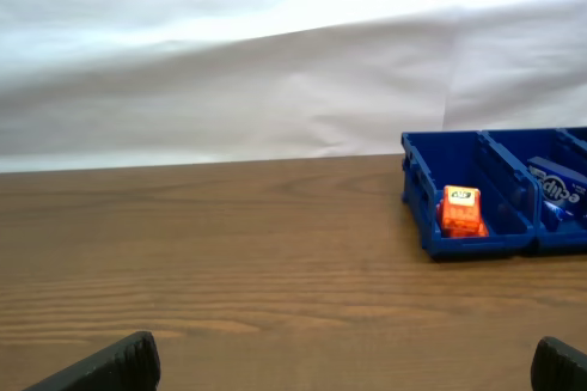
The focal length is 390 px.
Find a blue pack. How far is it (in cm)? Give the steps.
Pixel: (567, 185)
Edges: (550, 204), (565, 167)
Apparent size = sqrt((565 - 550)^2 + (204 - 167)^2) = 40 px
Actual size ≈ 4.4 cm
Distance = focal length * actual size / apparent size = 390 * 4.4 / 40 = 42.9 cm
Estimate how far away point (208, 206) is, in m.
0.50
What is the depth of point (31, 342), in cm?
31.4
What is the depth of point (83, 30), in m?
0.51
